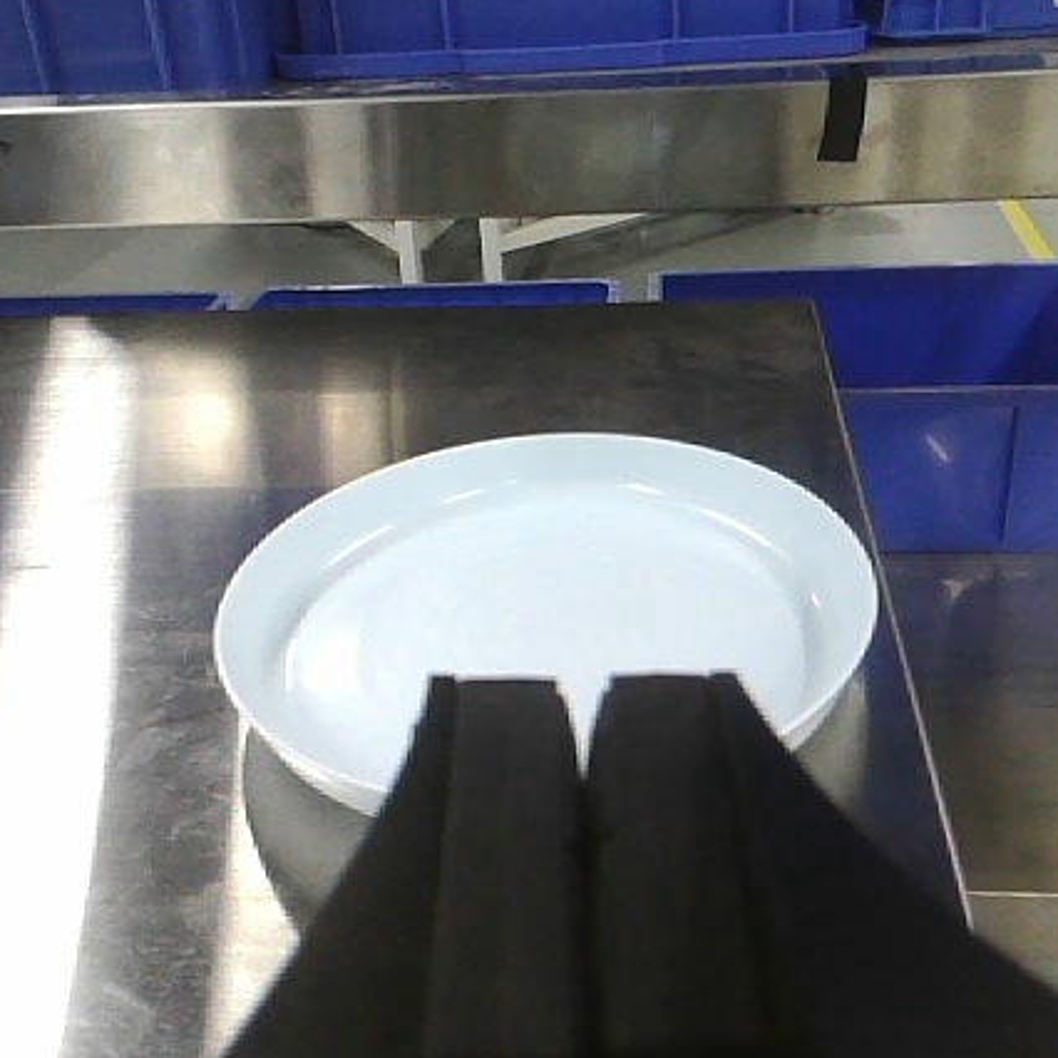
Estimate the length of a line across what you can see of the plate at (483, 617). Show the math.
Actual size ≈ 18.0 cm
Endpoints: (216, 659), (866, 558)
Size in pixels = √((866 − 216)² + (659 − 558)²) = 658 px
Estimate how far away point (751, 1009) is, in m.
0.076
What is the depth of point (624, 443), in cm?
42.7
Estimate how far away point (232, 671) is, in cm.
32.2
